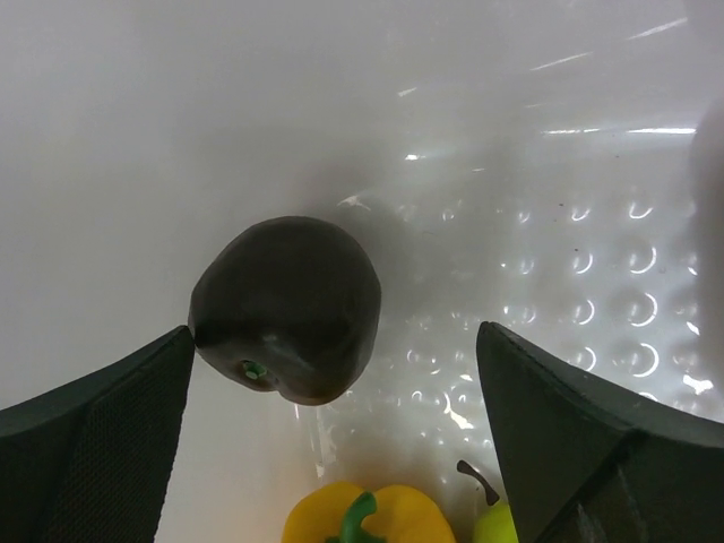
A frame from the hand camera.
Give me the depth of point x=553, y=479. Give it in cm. 9.8 centimetres
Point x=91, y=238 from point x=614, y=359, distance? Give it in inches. 9.1 inches
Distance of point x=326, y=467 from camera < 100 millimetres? no
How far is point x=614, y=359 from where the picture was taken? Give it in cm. 17.5 centimetres
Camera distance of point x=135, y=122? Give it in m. 0.210 metres
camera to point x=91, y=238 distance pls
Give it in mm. 230 millimetres
